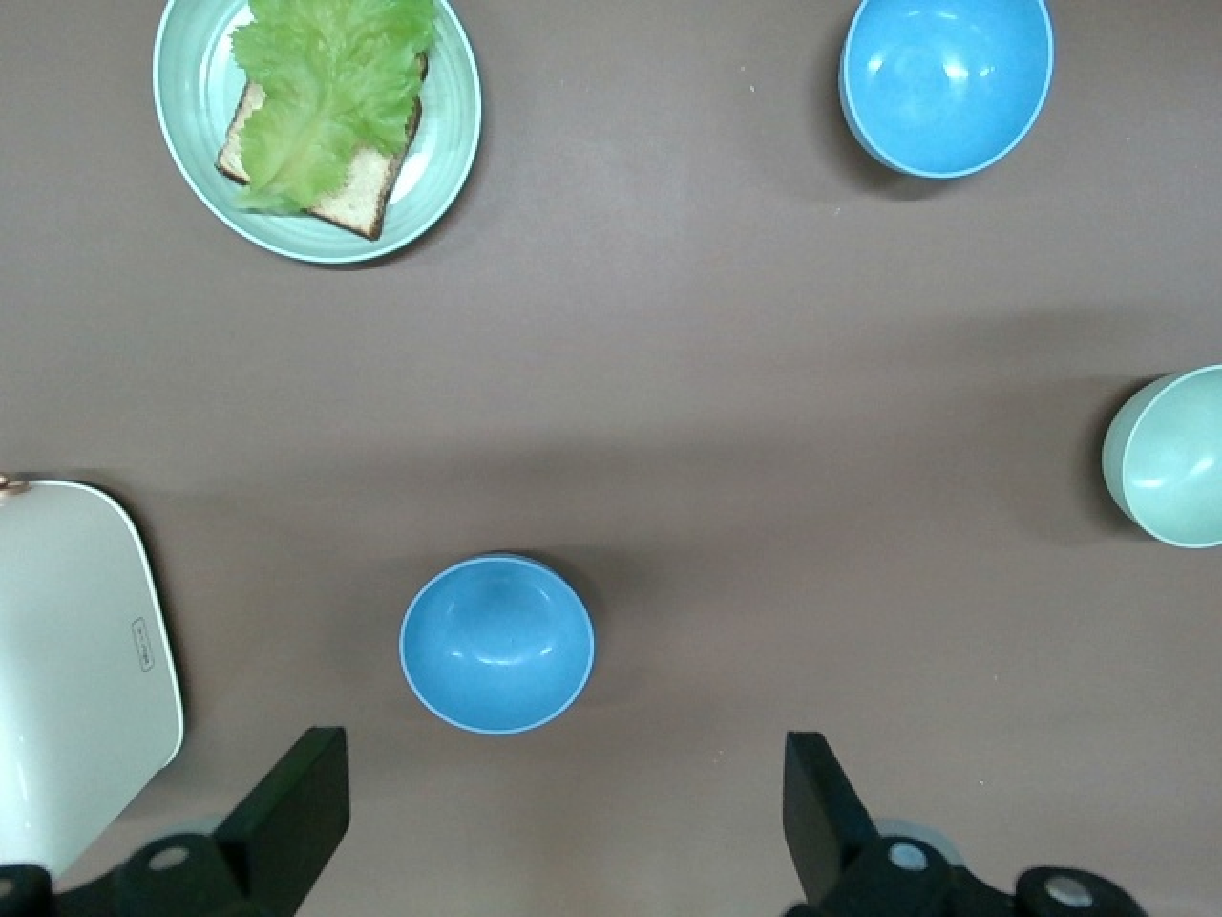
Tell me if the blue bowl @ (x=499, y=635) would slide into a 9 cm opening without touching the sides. No.
